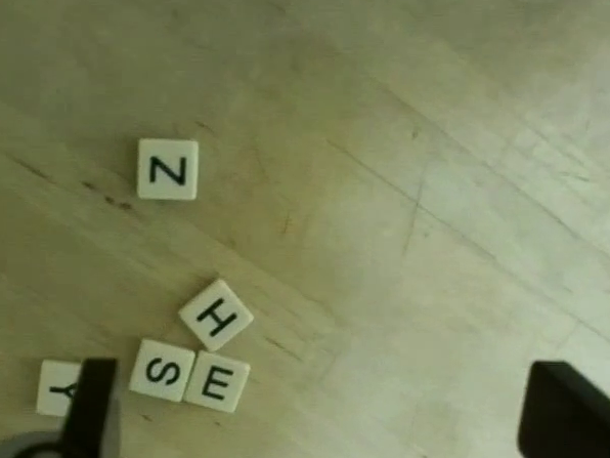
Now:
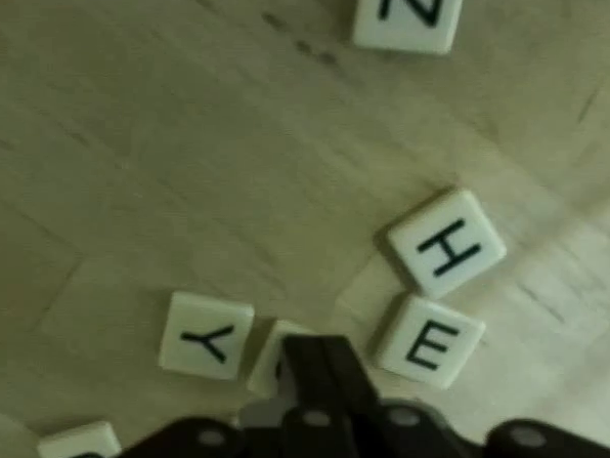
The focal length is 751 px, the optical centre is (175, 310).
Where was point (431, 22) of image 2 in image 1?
[181, 182]
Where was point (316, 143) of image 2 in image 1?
[125, 257]
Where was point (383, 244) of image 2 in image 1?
[176, 318]
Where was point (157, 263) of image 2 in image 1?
[29, 341]
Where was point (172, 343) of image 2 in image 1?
[44, 395]
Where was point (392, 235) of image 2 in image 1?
[180, 311]
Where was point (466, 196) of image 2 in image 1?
[221, 283]
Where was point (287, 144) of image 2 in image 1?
[106, 259]
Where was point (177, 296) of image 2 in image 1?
[45, 362]
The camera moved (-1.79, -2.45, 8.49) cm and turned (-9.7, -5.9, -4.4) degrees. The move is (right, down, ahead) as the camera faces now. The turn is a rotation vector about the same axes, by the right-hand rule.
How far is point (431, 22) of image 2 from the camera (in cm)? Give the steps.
In image 1: (181, 182)
Lens distortion: small
With the camera's turn undone = (181, 182) rotated by (9.7, 5.9, 4.4) degrees = (276, 49)
Disparity in x = 276 - 431 = -155 px
Pixels from centre = 276 - 175 = 101 px
Depth = (focal length * move right - pixels from centre * move ahead) / disparity = (751 * (-1.79) - 101 * 8.49) / (-155) = (-1344.29 - 857.49) / (-155) = -2201.78 / (-155) = 14.2 cm
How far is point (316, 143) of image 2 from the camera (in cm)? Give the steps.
In image 1: (125, 257)
Lens distortion: small
With the camera's turn undone = (125, 257) rotated by (9.7, 5.9, 4.4) degrees = (212, 126)
Disparity in x = 212 - 316 = -104 px
Pixels from centre = 212 - 175 = 37 px
Depth = (focal length * move right - pixels from centre * move ahead) / disparity = (751 * (-1.79) - 37 * 8.49) / (-104) = (-1344.29 - 314.13) / (-104) = -1658.42 / (-104) = 15.9 cm
